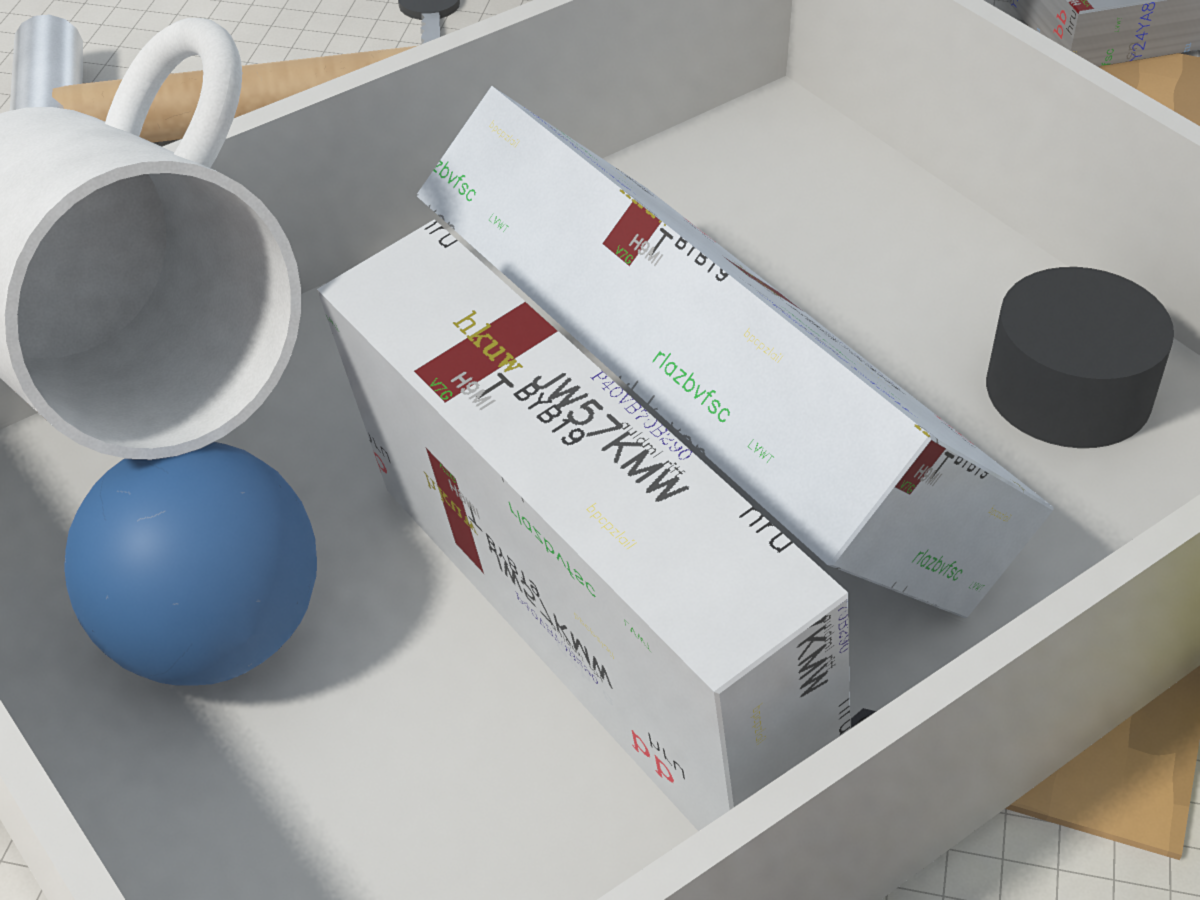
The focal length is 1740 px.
- Which has the lower depth value, the box at (735, 364) or the cap at (1078, 356)?
- Of the two, the box at (735, 364) and the cap at (1078, 356), the one nearest the camera is the box.
- Could you work out the distance between the cap at (1078, 356) and the ball at (191, 564), in inches? Roughly is fine.
- A string stretched from the cap at (1078, 356) to the ball at (191, 564) would measure 11 inches.
- The surface at (361, 729) is how far from the camera, in inches? Roughly is fine.
- The distance between the lens and the surface at (361, 729) is 19 inches.
- Between the surface at (1182, 286) and the ball at (191, 564), what's closest to the camera?
- Looking at the surface at (1182, 286) and the ball at (191, 564), the camera sits closer to the ball at (191, 564).
